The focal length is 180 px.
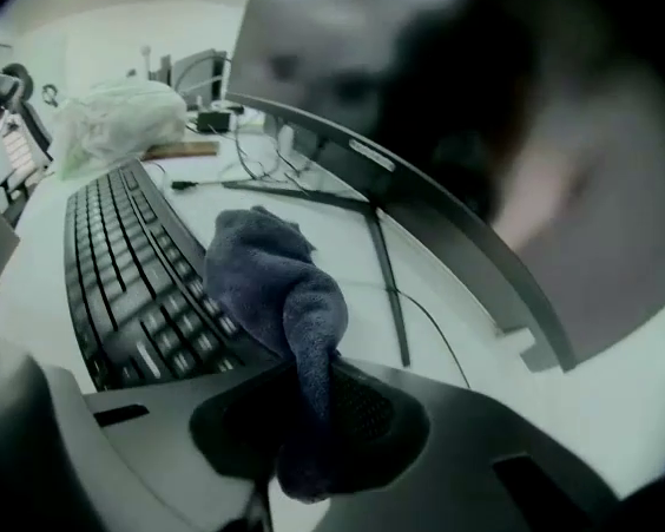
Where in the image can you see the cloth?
(272,280)

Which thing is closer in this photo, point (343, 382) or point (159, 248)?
point (343, 382)

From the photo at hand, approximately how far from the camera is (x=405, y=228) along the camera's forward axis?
274 millimetres

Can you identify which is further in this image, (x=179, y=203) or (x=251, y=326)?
(x=179, y=203)

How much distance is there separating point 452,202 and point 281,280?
0.446 feet

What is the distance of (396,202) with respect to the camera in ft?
0.860

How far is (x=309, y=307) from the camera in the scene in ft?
0.345

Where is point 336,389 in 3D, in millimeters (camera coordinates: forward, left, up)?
(83, -3, -66)

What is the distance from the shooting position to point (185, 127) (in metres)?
0.254

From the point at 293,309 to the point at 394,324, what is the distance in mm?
112

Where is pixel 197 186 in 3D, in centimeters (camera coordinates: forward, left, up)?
(19.8, 18.8, 11.3)

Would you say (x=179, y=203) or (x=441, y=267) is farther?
(x=441, y=267)

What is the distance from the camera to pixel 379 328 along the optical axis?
163 millimetres

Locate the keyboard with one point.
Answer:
[120, 271]

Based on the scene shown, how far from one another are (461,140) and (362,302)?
6.16 inches

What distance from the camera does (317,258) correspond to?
188 millimetres

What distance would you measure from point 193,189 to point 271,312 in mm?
221

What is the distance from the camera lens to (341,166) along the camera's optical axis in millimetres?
297

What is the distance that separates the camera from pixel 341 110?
13.1cm
